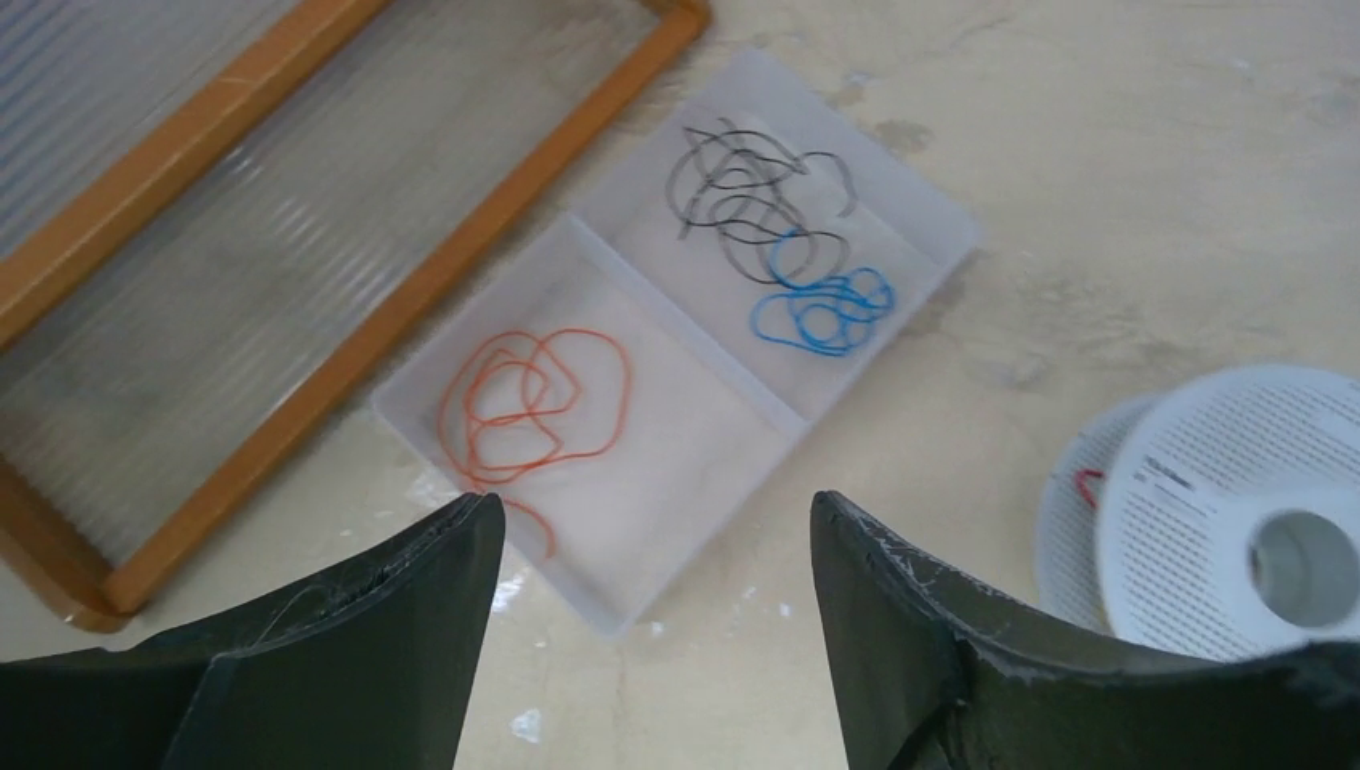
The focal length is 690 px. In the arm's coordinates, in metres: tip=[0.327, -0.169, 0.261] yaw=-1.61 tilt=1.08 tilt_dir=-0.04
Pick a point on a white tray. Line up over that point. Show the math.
White tray: at (733, 392)
Where the gripper would land: (676, 546)
Offset right in the image ≈ 0.033 m
Offset up in the image ≈ 0.087 m
Image right, in the arm's axes = (cos(yaw), sin(yaw)) = (cos(-1.61), sin(-1.61)) = (-0.039, -0.999)
Image up, in the arm's axes = (-sin(yaw), cos(yaw)) = (0.999, -0.039)
Move = offset right × image right + offset up × image up = 0.033 × (-0.039, -0.999) + 0.087 × (0.999, -0.039) = (0.086, -0.036) m
Target = tip + move = (0.327, -0.169) + (0.086, -0.036) = (0.413, -0.205) m
Length of the move = √(0.086² + (-0.036)²) = 0.093 m
Already lined up (within 0.02 m)? 0.093 ≥ 0.02, so no
